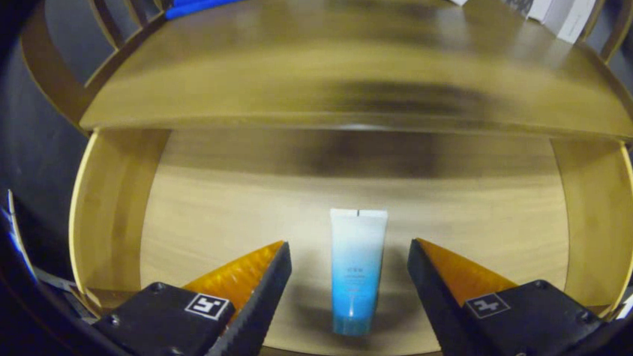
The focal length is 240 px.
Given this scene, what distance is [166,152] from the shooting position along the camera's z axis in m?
0.256

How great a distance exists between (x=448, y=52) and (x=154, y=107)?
0.198 meters

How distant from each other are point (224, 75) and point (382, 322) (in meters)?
0.241

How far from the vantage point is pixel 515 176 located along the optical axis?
0.186 meters

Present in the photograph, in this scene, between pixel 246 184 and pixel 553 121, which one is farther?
pixel 246 184

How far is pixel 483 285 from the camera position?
0.078m

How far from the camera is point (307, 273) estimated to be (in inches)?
7.55

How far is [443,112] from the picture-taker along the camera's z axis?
0.097 meters

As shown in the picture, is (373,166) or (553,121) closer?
(553,121)

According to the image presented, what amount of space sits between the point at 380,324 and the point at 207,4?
0.419 m

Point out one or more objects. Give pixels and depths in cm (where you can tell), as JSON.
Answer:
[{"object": "blue-and-white tube", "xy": [355, 270]}, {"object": "countertop", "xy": [346, 80], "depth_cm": 11.2}, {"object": "wooden drawer", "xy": [114, 207]}]

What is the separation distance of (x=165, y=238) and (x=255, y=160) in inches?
5.73

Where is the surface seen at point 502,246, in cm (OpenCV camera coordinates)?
(16.5, 8.1, 16.5)

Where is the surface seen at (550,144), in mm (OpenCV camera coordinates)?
(282, -37, 186)

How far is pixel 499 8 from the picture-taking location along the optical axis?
0.467 ft

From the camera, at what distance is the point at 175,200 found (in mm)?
231

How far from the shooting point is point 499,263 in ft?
0.524

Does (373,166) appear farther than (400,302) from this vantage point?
Yes
